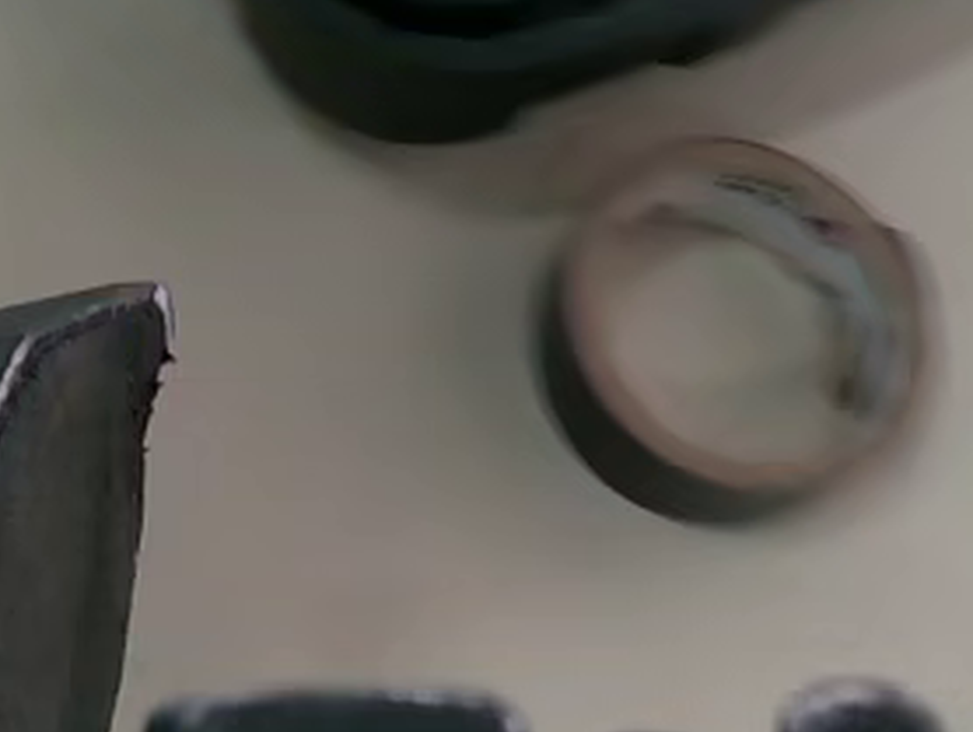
**From the camera, how far is the dark tape roll? Roughly is fine.**
0.20 meters from the camera.

**How wide is the dark tape roll, for grasping purposes? Roughly is fine.**
I'd say 0.05 meters.

